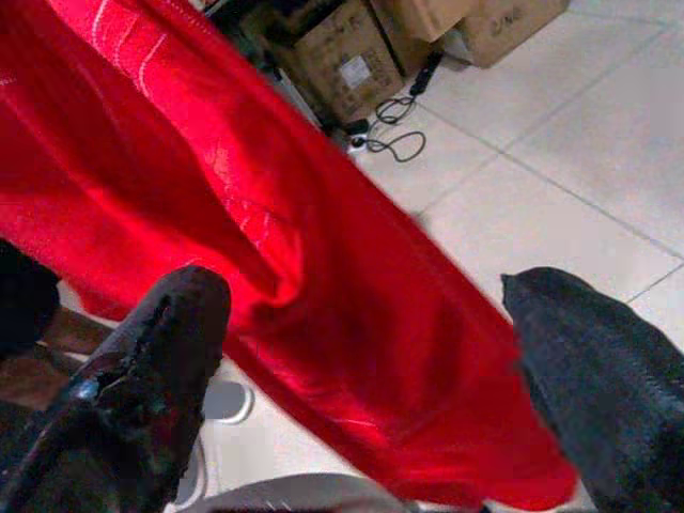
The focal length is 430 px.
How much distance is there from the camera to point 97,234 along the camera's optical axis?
11.8 centimetres

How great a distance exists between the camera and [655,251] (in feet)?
2.69

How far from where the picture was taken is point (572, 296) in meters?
0.08

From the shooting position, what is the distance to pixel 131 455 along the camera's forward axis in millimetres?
62

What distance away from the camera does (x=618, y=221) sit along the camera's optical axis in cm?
87.7

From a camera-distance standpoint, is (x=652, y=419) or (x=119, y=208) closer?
(x=652, y=419)

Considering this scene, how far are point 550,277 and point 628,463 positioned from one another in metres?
0.04

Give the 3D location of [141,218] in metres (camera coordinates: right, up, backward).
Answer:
(-0.058, 0.009, -0.123)

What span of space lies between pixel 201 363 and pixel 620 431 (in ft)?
0.23

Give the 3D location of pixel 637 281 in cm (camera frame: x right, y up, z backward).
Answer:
(55.9, -6.0, -80.9)

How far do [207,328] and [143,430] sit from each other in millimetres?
25

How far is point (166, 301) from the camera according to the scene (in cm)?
7.8

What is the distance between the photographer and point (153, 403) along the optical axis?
2.59 inches

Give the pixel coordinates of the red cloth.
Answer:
[300, 267]

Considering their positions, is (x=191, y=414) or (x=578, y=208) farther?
(x=578, y=208)

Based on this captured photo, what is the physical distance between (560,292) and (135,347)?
0.08m

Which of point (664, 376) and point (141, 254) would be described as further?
point (141, 254)

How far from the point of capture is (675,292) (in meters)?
0.77
